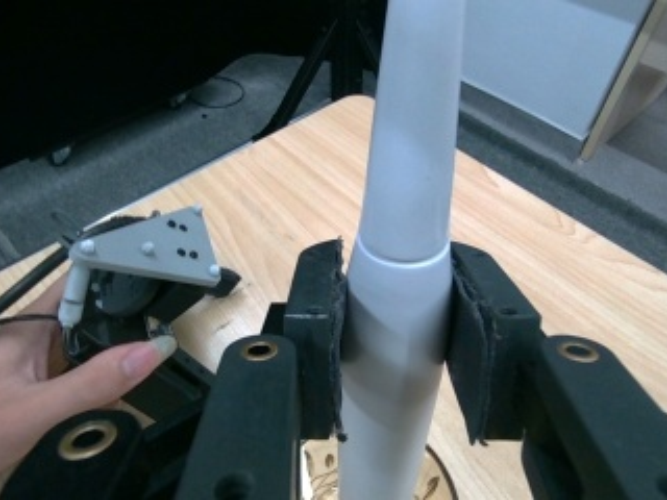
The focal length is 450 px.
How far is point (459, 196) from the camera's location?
0.430 meters

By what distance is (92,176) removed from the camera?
1432mm

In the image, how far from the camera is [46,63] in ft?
4.198

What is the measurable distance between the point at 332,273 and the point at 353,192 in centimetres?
35.2

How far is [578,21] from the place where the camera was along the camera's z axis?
1.146 meters

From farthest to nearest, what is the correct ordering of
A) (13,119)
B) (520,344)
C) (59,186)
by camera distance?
(59,186), (13,119), (520,344)

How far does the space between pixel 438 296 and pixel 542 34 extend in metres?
1.418

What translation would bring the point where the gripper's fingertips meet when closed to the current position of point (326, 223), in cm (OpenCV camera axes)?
(-2.0, -3.0, 30.2)

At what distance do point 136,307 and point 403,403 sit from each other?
17.6 cm

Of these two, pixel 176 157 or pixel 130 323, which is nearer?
pixel 130 323

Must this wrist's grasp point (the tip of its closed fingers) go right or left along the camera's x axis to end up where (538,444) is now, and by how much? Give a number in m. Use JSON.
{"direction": "right", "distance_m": 0.019}

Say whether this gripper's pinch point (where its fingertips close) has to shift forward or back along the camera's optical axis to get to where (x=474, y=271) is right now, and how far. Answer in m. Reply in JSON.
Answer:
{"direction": "back", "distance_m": 0.023}

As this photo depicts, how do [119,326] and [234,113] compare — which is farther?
[234,113]

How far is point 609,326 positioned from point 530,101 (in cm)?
122.6

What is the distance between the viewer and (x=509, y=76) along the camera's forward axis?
1.383 m

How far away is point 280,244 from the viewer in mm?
400

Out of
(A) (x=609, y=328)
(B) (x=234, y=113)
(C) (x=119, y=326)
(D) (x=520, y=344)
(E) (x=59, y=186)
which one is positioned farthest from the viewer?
(B) (x=234, y=113)

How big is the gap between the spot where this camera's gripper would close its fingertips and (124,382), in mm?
168

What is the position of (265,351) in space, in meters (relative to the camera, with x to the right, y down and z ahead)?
(-0.011, 0.016, 0.073)

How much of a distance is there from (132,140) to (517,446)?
1.566 m

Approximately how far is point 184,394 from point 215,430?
0.708 ft

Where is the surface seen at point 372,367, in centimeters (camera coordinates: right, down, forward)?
(0.8, 2.4, 9.3)

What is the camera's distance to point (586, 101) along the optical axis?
124.3 cm

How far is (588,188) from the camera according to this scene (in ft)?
4.198

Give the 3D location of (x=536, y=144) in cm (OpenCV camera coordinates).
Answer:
(64.0, -33.2, 139.8)

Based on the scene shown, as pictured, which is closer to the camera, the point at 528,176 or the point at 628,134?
the point at 528,176

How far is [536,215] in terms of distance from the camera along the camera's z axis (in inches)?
16.23
